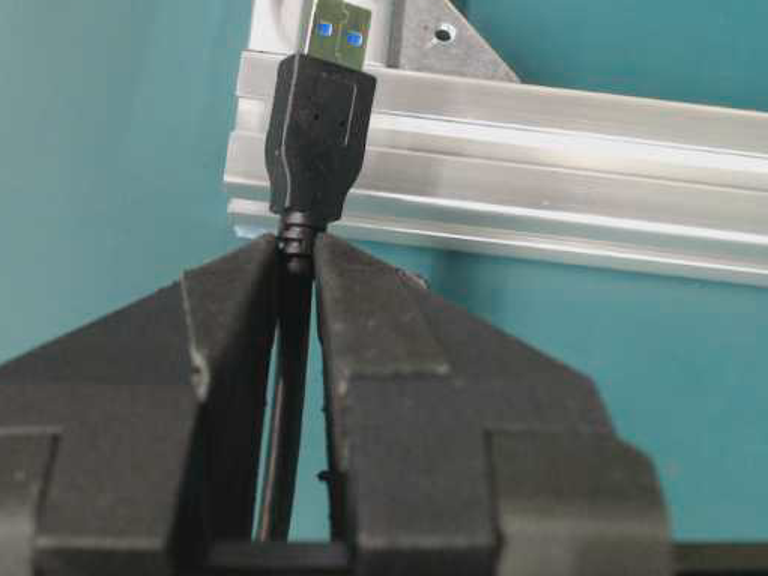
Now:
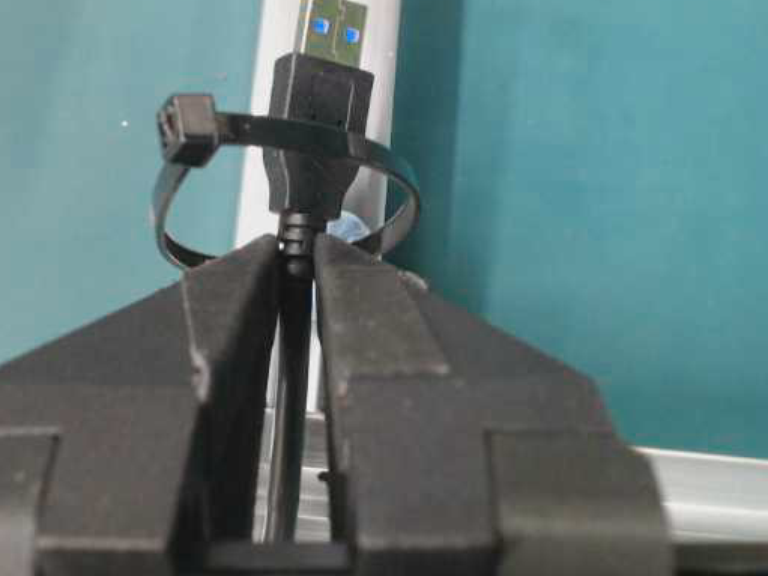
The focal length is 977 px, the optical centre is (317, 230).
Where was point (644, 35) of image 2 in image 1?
out of view
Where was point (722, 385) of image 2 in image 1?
[729, 92]
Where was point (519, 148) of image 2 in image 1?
out of view
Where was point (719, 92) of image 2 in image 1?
out of view
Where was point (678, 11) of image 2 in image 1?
out of view
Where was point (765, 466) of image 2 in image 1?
[758, 117]
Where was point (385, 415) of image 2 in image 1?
on the gripper
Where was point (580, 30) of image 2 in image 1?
out of view
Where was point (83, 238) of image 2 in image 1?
out of view
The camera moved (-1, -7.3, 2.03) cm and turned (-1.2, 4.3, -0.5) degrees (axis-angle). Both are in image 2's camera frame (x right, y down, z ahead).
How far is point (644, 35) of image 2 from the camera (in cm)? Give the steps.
Same point in image 1: out of view, so can't triangulate
Depth by eye ≈ 25.0 cm
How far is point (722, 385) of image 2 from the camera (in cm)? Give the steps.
Same point in image 1: (729, 92)
Lens distortion: small
With the camera's turn undone = (729, 92) rotated by (1.2, -4.3, 0.5) degrees = (647, 78)
Shift in y = 78 - 385 = -307 px
Pixels from centre = 78 - 230 = -152 px
Depth = (focal length · move down - pixels from centre · move ahead) / shift = (977 · (-7.3) - (-152) · 2.03) / (-307) = (-7132.1 - (-308.56)) / (-307) = -6823.54 / (-307) = 22.2 cm
